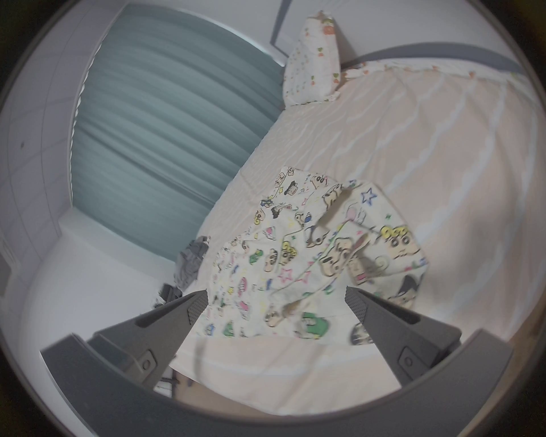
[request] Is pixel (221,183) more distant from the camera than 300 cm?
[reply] No.
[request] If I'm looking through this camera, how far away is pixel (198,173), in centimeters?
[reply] 153.1 cm.
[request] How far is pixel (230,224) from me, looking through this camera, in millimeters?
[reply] 699 mm.
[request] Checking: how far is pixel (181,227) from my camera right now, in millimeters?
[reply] 1906 mm.
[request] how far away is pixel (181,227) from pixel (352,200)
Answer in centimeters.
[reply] 222.9 cm.
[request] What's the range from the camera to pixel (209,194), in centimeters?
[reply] 169.2 cm.
